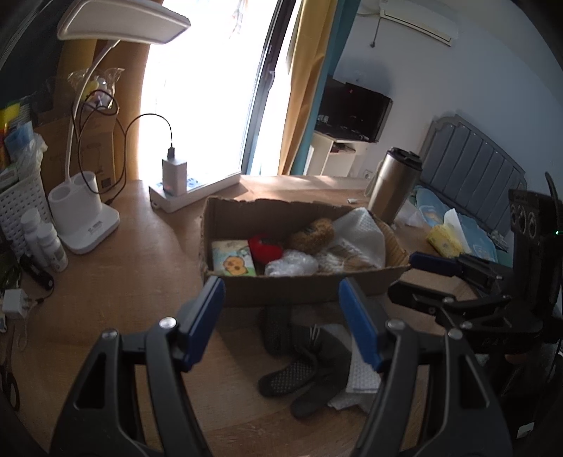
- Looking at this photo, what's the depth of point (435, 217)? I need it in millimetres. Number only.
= 1183
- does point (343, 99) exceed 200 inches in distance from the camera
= no
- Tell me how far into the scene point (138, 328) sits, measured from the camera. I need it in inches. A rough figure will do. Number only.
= 7
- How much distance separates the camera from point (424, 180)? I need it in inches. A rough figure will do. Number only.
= 70
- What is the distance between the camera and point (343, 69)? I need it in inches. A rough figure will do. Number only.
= 64
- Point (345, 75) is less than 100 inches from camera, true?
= yes
